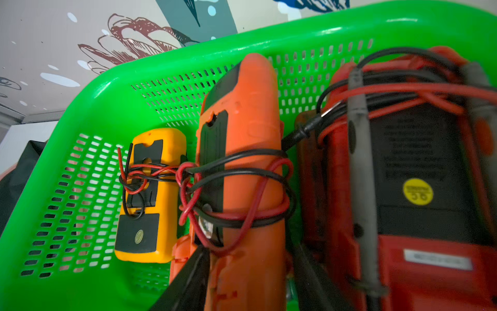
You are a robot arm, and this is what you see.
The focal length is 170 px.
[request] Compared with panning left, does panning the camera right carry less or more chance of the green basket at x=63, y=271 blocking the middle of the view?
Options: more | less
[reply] less
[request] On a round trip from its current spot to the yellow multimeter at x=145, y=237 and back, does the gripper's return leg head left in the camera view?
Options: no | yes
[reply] no
